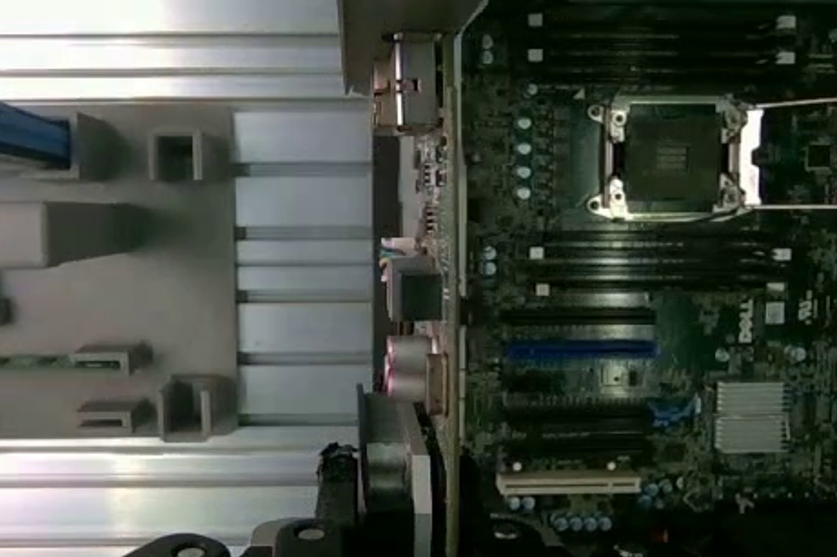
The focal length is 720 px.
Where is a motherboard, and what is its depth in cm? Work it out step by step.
Pixel: (679, 169)
Edge pixels: (659, 513), (689, 8)
Span in pixels = √((689 - 659)² + (513 - 8)²) = 506 px
Real span ≈ 30.5 cm
Distance = focal length × real span / span in pixels = 720 × 30.5 / 506 = 43.4 cm
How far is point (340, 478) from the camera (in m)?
0.134
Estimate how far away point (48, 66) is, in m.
0.441
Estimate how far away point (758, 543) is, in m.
0.389
